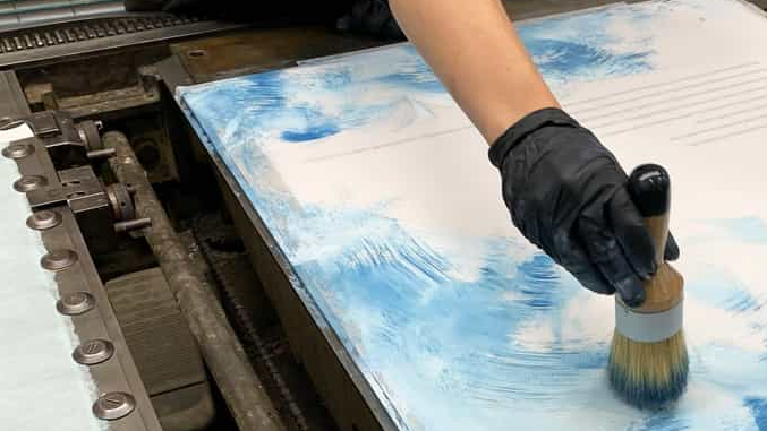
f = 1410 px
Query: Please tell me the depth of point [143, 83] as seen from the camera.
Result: ~158.2 centimeters.
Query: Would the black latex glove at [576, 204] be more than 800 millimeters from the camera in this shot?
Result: Yes.
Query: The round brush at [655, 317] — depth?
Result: ~108.7 centimeters.
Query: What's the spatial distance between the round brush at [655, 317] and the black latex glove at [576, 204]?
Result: ~10.8 centimeters.
